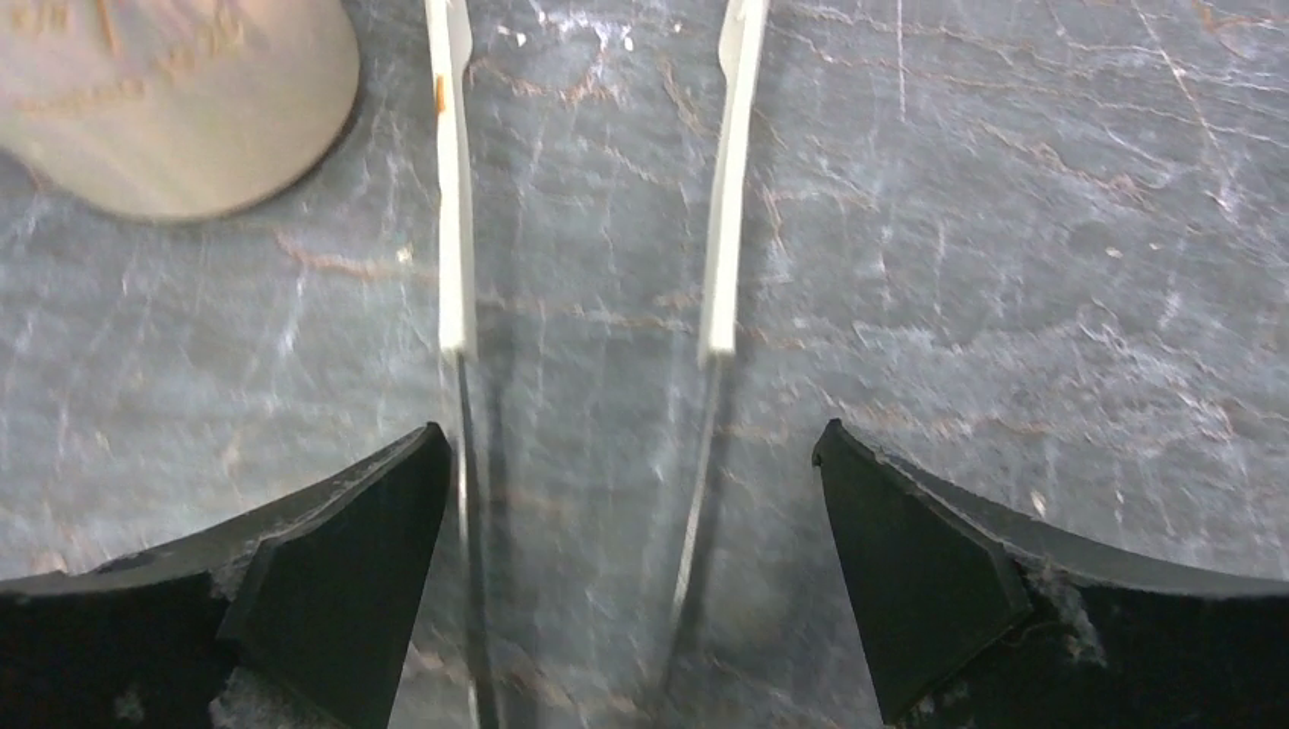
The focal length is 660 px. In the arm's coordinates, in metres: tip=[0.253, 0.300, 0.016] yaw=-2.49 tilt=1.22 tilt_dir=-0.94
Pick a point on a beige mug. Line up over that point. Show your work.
Beige mug: pixel (177, 99)
Where the gripper would land: (633, 447)
Error right in the picture ≈ -0.092 m
Error up in the picture ≈ 0.060 m
Picture right, in the arm's axes = (cos(yaw), sin(yaw)) = (cos(-2.49), sin(-2.49)) = (-0.795, -0.606)
Picture up, in the arm's axes = (-sin(yaw), cos(yaw)) = (0.606, -0.795)
Move = error right × picture right + error up × picture up = -0.092 × (-0.795, -0.606) + 0.060 × (0.606, -0.795) = (0.109, 0.008) m
Target = tip + move = (0.253, 0.300) + (0.109, 0.008) = (0.362, 0.308) m
Distance to move = √(0.109² + 0.008²) = 0.109 m
Already lined up (within 0.02 m)? 0.109 ≥ 0.02, so no
